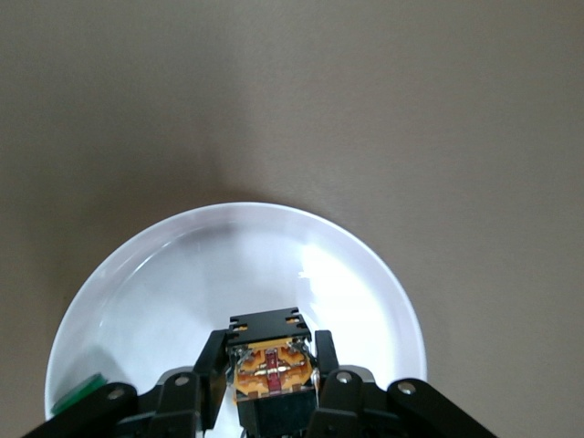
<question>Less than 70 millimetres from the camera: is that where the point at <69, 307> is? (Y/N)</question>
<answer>N</answer>
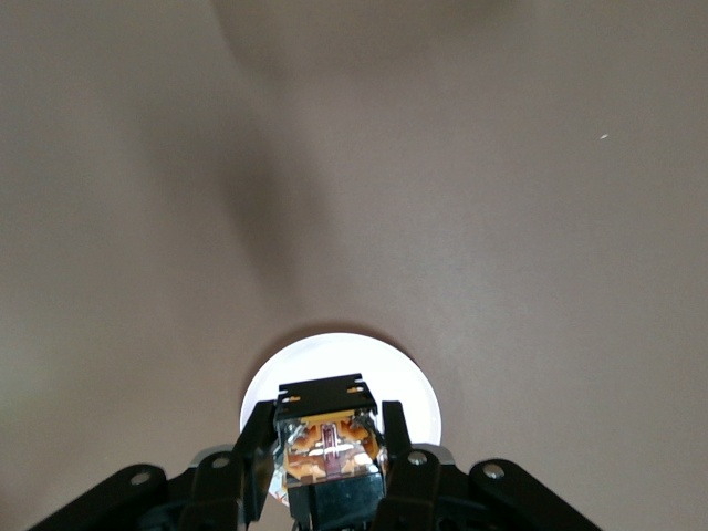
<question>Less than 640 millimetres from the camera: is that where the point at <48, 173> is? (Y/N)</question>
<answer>Y</answer>
